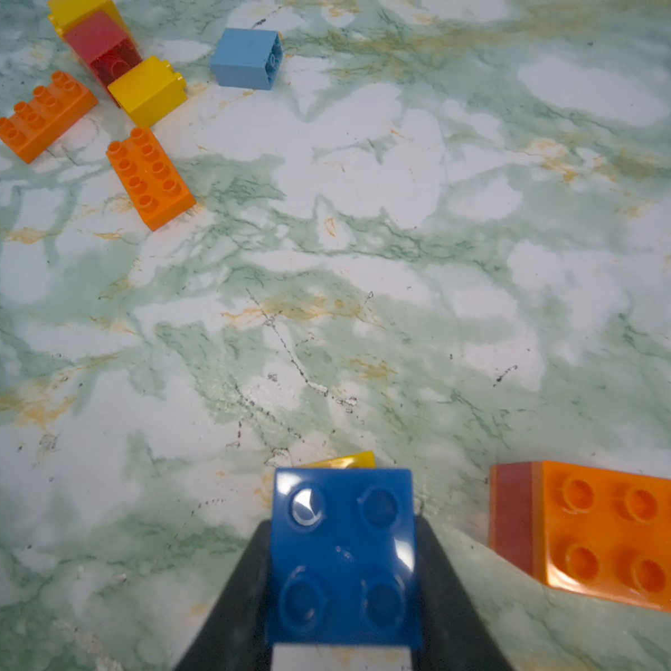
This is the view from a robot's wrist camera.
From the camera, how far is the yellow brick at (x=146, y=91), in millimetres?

The camera is 249 mm from the yellow brick at (x=146, y=91).

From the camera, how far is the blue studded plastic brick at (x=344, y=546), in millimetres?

The camera is 81 mm from the blue studded plastic brick at (x=344, y=546).

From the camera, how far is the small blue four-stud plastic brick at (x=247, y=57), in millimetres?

The camera is 250 mm from the small blue four-stud plastic brick at (x=247, y=57).

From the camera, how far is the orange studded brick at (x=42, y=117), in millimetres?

The camera is 255 mm from the orange studded brick at (x=42, y=117).

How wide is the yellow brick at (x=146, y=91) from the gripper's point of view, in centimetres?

Around 4.2 cm across.

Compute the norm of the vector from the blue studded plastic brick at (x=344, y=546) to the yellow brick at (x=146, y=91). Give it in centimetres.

Close to 28.3 cm.

